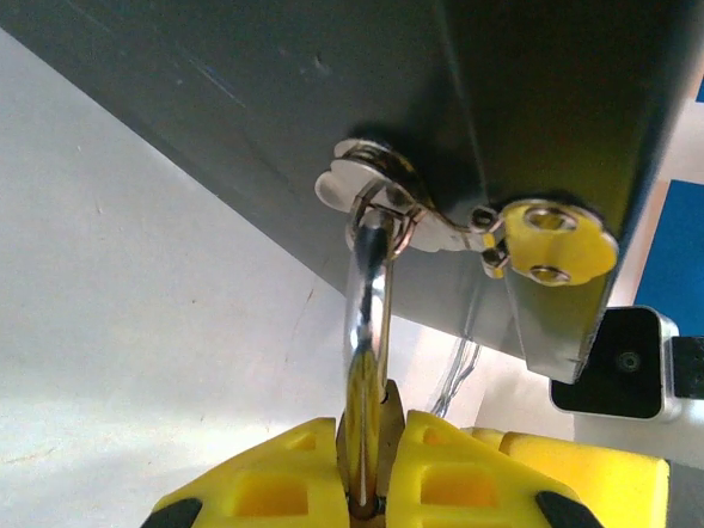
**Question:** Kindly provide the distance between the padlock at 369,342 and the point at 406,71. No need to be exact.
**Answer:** 34 mm

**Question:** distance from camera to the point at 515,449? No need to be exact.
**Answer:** 104 mm

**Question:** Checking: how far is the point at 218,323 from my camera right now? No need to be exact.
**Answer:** 125 mm

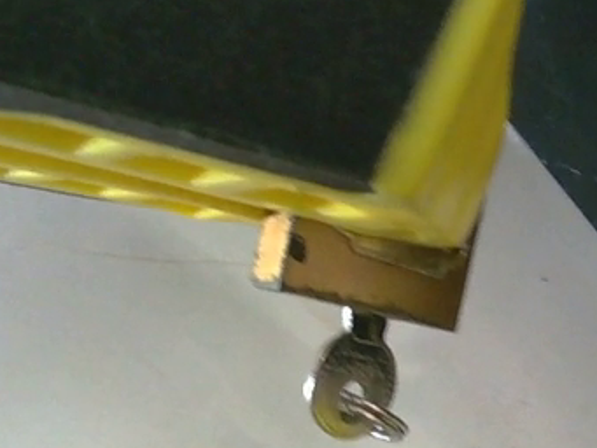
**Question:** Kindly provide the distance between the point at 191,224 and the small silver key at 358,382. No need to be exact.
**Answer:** 65 mm

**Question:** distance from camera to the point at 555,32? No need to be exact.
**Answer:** 120 mm

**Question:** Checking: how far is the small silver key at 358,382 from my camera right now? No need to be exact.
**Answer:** 89 mm

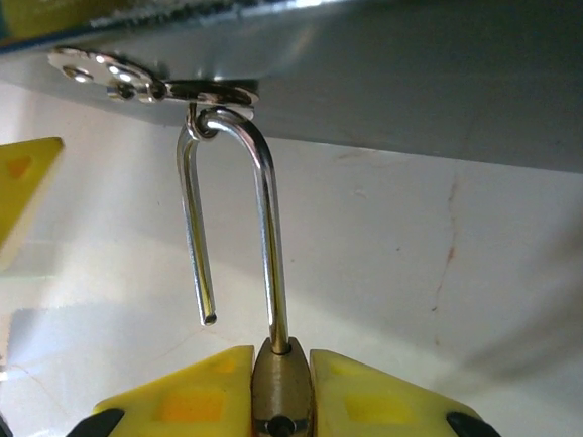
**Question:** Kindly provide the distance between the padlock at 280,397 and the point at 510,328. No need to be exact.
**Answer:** 57 mm

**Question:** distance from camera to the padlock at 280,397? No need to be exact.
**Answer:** 75 mm

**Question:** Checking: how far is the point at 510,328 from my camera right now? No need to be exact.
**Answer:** 93 mm

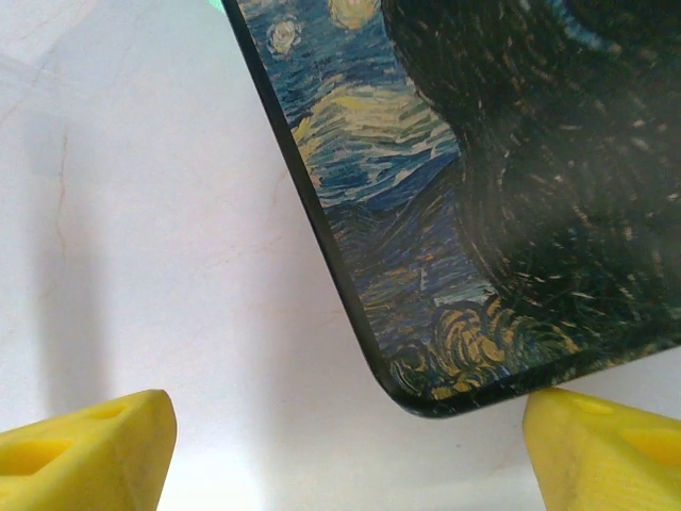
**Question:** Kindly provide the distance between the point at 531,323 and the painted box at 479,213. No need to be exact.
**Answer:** 26 mm

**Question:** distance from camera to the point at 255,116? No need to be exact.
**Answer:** 227 mm

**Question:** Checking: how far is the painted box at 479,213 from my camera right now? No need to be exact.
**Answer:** 92 mm

